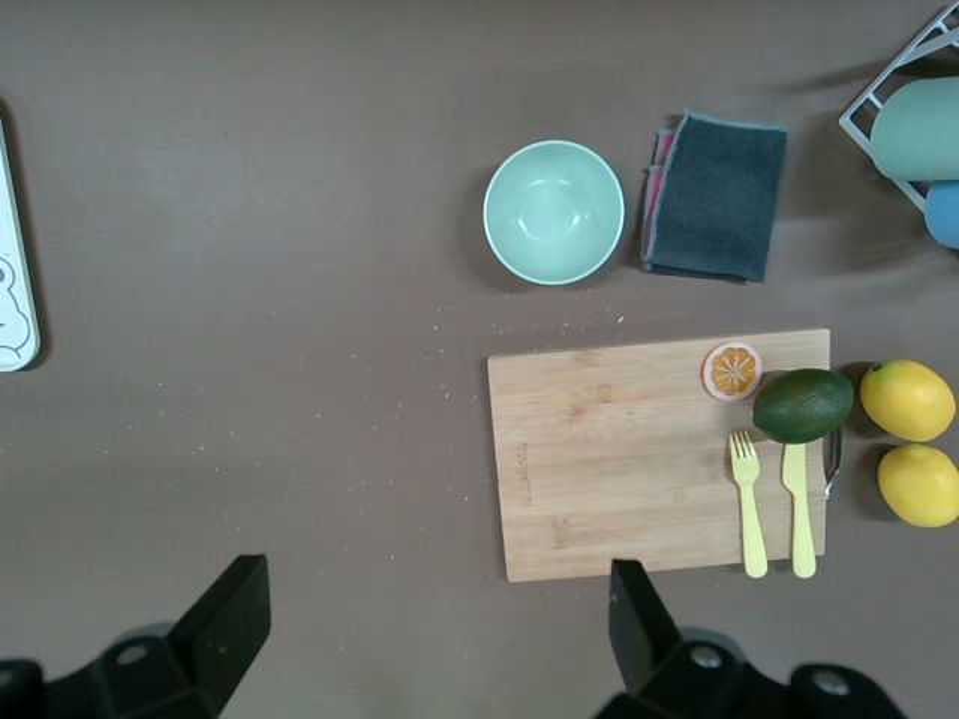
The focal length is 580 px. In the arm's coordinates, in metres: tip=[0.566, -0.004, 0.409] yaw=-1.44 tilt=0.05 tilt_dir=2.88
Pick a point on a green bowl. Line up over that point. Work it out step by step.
Green bowl: pixel (555, 208)
Where the gripper would land: (475, 355)
Error right in the image ≈ 0.077 m
Error up in the image ≈ 0.137 m
Image right, in the arm's axes = (cos(yaw), sin(yaw)) = (cos(-1.44), sin(-1.44)) = (0.130, -0.991)
Image up, in the arm's axes = (-sin(yaw), cos(yaw)) = (0.991, 0.130)
Move = error right × image right + error up × image up = 0.077 × (0.130, -0.991) + 0.137 × (0.991, 0.130) = (0.146, -0.058) m
New position = tip + move = (0.566, -0.004) + (0.146, -0.058) = (0.712, -0.062) m
Distance to move = √(0.146² + (-0.058)²) = 0.157 m
Lined up to begin with (within 0.02 m)? 0.157 ≥ 0.02, so no
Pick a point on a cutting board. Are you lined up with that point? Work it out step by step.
Cutting board: pixel (610, 435)
Where the gripper would land: (475, 355)
Error right in the image ≈ 0.132 m
Error up in the image ≈ -0.079 m
Image right, in the arm's axes = (cos(yaw), sin(yaw)) = (cos(-1.44), sin(-1.44)) = (0.130, -0.991)
Image up, in the arm's axes = (-sin(yaw), cos(yaw)) = (0.991, 0.130)
Move = error right × image right + error up × image up = 0.132 × (0.130, -0.991) + (-0.079) × (0.991, 0.130) = (-0.061, -0.141) m
New position = tip + move = (0.566, -0.004) + (-0.061, -0.141) = (0.505, -0.145) m
Distance to move = √((-0.061)² + (-0.141)²) = 0.154 m
Lined up (within 0.02 m)? 0.154 ≥ 0.02, so no
